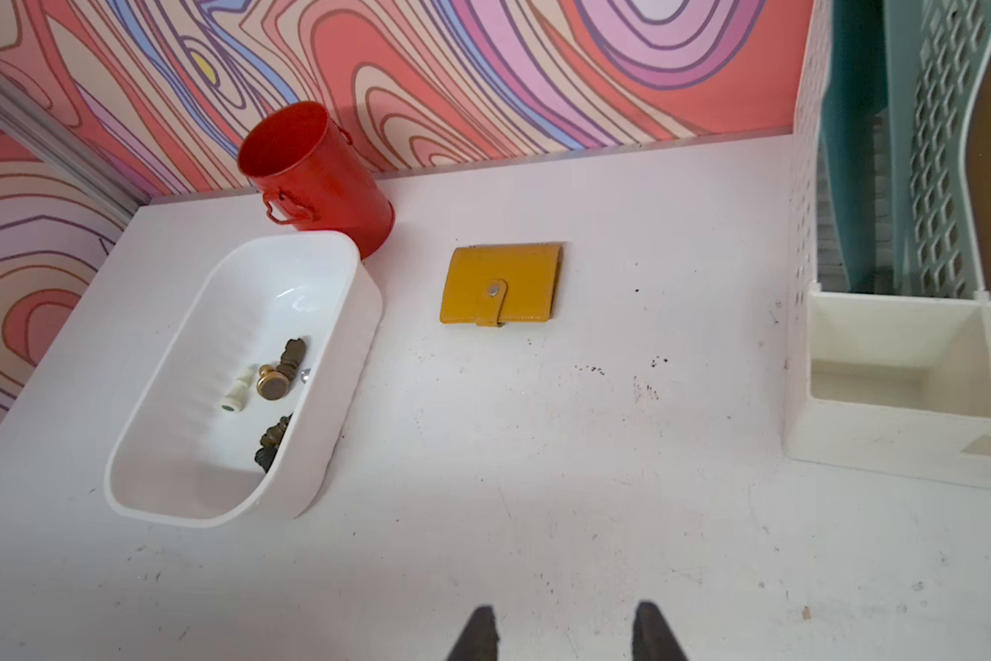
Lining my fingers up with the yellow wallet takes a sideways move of 2.5 inches left.
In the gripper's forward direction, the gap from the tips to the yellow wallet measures 14.0 inches.
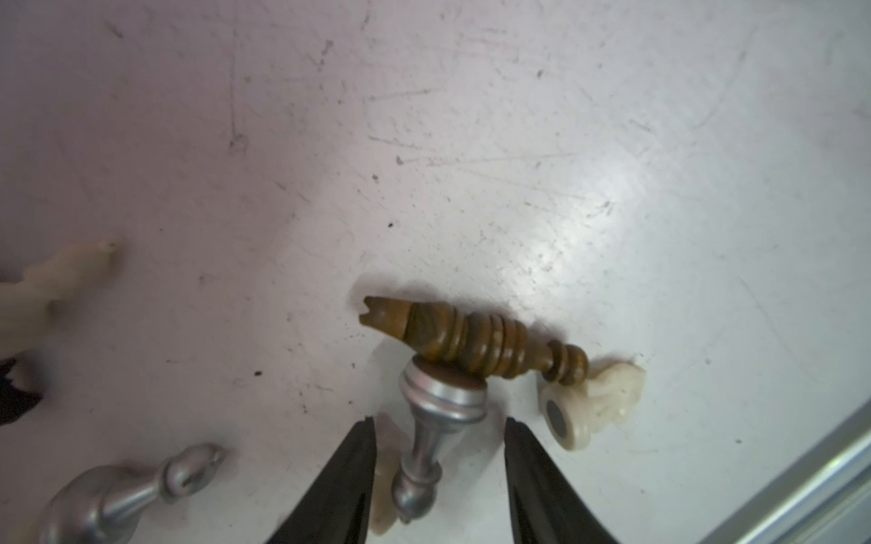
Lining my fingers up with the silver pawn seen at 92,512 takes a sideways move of 3.9 inches left.
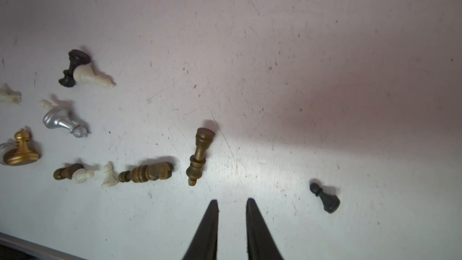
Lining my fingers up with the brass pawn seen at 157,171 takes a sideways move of 3.2 inches left.
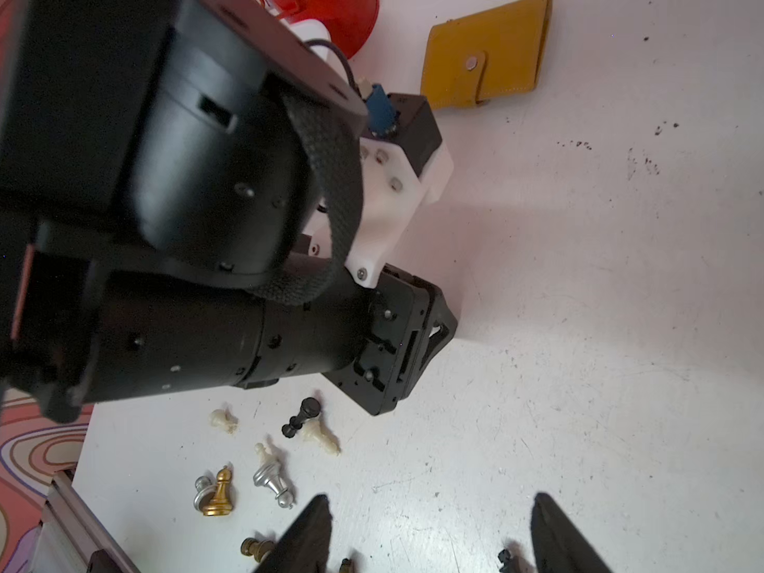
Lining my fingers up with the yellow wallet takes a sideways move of 1.6 inches right.
